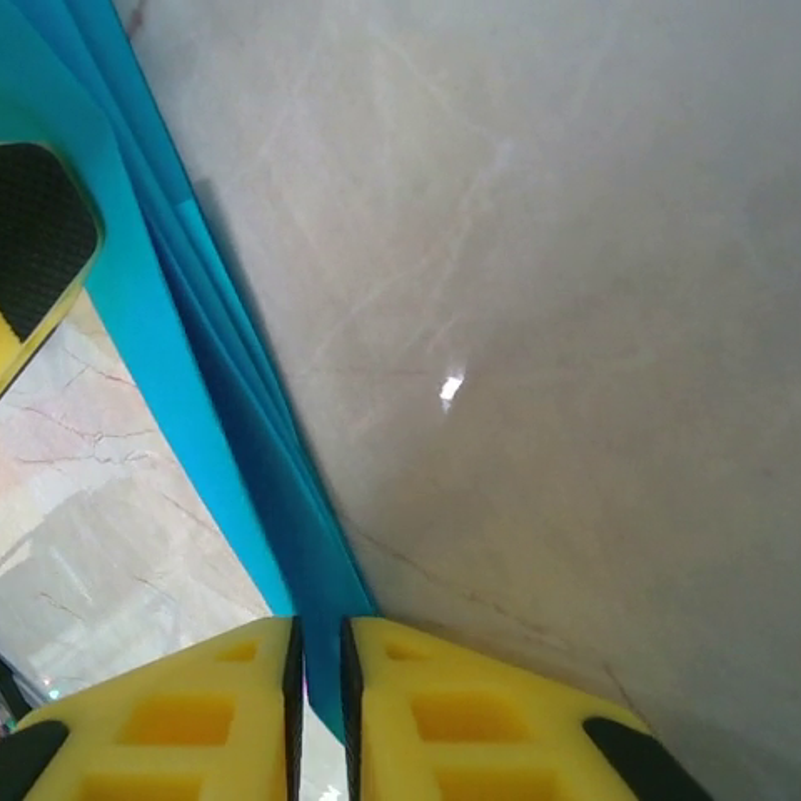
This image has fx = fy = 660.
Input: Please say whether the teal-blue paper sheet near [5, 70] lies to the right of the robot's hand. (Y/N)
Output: N
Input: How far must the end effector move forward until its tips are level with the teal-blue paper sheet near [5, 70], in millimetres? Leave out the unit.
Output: 34
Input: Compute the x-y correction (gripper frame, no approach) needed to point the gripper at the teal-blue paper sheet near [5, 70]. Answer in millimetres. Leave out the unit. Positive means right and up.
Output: (-44, 74)
